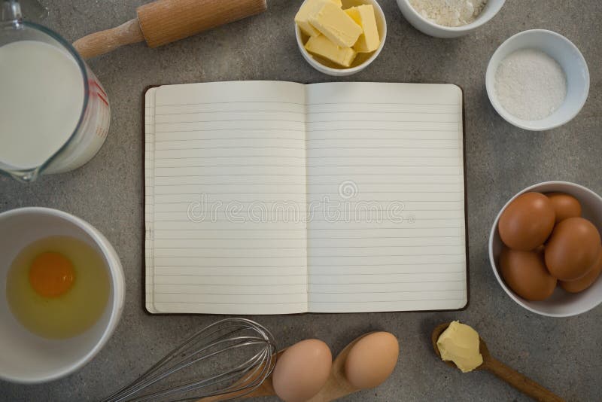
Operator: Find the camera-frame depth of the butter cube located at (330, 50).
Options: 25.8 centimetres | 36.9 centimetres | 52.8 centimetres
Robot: 52.8 centimetres
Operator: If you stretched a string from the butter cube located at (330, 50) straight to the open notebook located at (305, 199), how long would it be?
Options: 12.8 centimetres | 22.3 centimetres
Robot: 12.8 centimetres
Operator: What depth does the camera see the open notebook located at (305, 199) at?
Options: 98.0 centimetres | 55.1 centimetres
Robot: 55.1 centimetres
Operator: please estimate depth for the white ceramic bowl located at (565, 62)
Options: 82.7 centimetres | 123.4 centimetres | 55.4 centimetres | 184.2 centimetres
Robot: 55.4 centimetres
